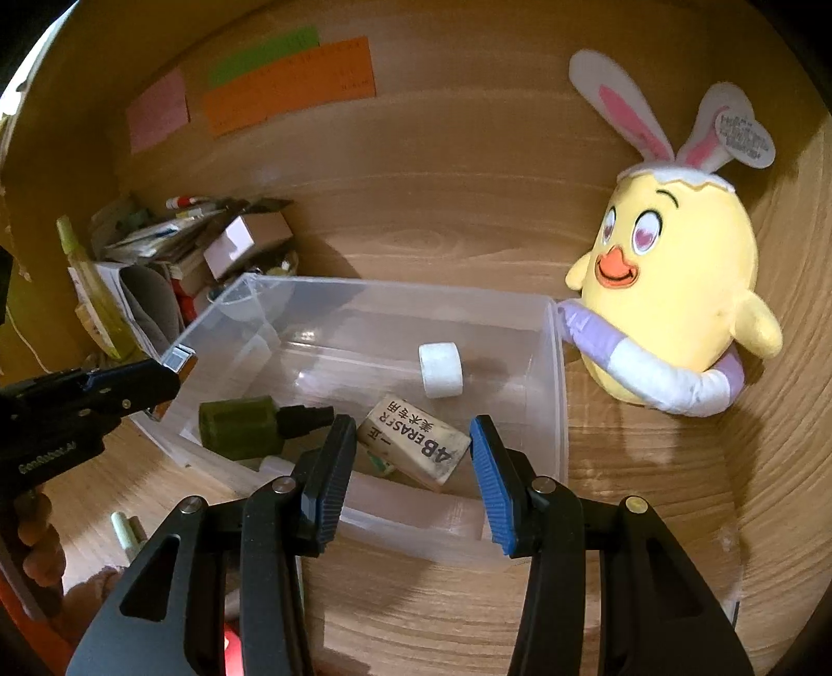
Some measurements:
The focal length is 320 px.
Can you estimate how far the eraser at column 413, row 442 is from the yellow chick plush at column 676, row 290?
A. 34 centimetres B. 16 centimetres
B
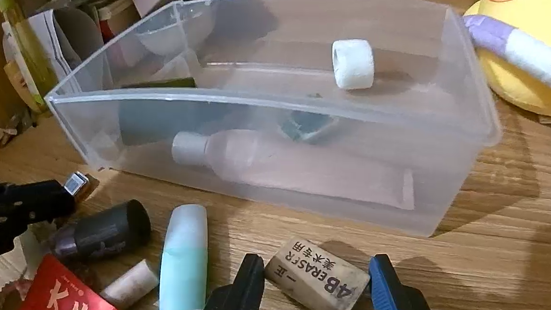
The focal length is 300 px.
Can you estimate how far the dark purple bottle at column 103, row 231 is from the pink tube at column 295, row 168?
A. 22 centimetres B. 45 centimetres C. 11 centimetres
C
